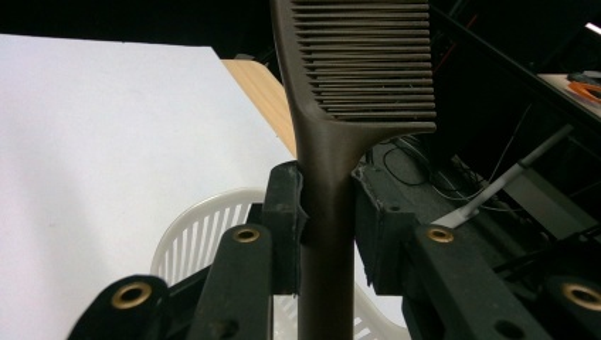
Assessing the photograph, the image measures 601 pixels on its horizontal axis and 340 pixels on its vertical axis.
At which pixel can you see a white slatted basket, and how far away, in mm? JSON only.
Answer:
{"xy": [192, 234], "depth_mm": 170}

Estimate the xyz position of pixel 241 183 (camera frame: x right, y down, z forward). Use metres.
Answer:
(-0.057, 0.014, 0.304)

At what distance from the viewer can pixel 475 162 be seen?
1580 mm

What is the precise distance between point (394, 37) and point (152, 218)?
0.747 ft

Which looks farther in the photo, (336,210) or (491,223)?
(491,223)

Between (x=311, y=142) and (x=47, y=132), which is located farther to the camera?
(x=47, y=132)

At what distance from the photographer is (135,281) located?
0.197ft

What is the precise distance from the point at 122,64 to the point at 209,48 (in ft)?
0.435

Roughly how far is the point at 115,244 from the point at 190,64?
0.271 m

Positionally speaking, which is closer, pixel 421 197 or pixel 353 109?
pixel 353 109

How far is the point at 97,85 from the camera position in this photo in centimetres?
32.0

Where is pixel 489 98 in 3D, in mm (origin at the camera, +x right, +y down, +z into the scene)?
(806, -302, 1301)

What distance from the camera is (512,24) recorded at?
1188 mm

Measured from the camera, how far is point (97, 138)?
0.907 feet

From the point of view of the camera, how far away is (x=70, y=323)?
0.181 m

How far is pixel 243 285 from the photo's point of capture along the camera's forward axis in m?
0.053

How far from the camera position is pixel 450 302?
5.1 cm

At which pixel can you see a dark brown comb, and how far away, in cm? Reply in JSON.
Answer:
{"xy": [355, 64], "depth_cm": 8.5}

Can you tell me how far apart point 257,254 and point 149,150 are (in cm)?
26.6
